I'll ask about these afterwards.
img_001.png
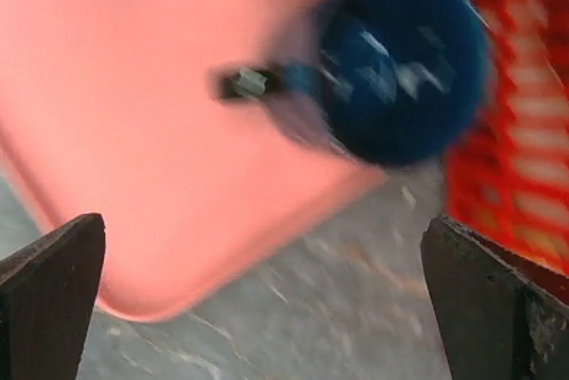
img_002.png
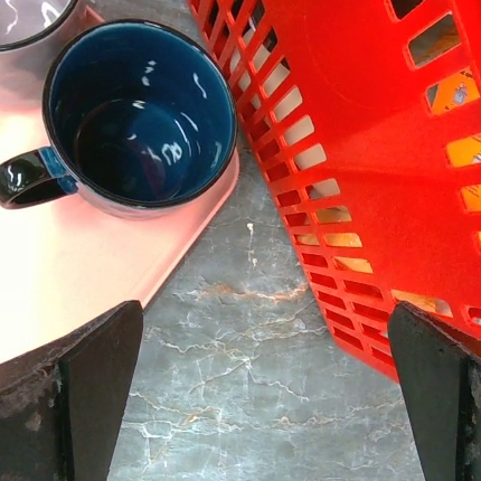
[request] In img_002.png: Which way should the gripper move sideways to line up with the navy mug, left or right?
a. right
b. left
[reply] b
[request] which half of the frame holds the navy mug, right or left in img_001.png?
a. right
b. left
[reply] a
